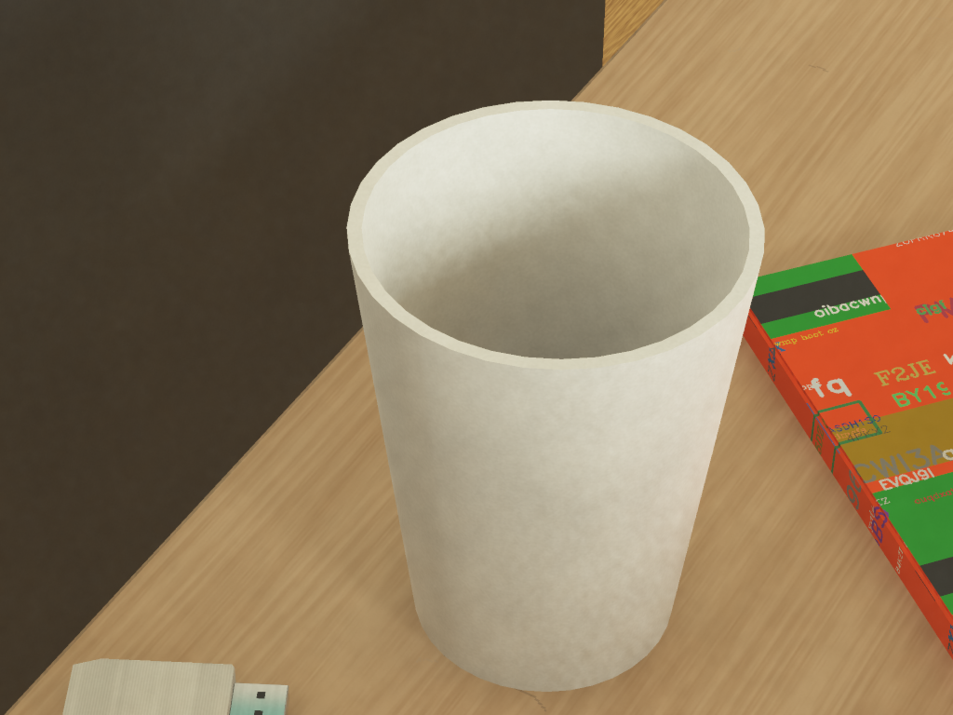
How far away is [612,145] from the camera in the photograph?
59.6 centimetres

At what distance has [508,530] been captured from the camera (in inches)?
22.58

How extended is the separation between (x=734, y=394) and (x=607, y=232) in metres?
0.093

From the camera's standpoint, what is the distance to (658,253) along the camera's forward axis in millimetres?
604

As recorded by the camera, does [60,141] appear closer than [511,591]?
No

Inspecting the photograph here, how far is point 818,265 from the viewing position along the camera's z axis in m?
0.708

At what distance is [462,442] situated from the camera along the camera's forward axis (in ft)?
1.829

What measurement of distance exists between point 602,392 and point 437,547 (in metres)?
0.070

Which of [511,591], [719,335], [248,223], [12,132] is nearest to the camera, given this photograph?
[719,335]

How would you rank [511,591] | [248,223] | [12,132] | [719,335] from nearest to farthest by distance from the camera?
1. [719,335]
2. [511,591]
3. [12,132]
4. [248,223]

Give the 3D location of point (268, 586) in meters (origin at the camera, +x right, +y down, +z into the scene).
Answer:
(-0.047, 0.052, 0.639)

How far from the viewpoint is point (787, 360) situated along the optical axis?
68.1 cm

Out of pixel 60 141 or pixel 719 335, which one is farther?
pixel 60 141

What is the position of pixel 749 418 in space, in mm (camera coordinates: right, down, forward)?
(66, 15, 680)

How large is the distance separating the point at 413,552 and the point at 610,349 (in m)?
0.065

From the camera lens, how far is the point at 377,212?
577 mm

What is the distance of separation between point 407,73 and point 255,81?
4.08 inches

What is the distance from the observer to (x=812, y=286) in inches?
27.63

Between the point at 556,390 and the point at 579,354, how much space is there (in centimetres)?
9.2

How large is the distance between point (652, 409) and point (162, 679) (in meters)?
0.130

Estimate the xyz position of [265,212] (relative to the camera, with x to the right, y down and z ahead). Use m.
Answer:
(-0.068, -0.047, 0.900)

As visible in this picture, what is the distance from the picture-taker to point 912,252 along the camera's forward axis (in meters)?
0.712

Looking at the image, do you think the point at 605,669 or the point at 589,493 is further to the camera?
the point at 605,669
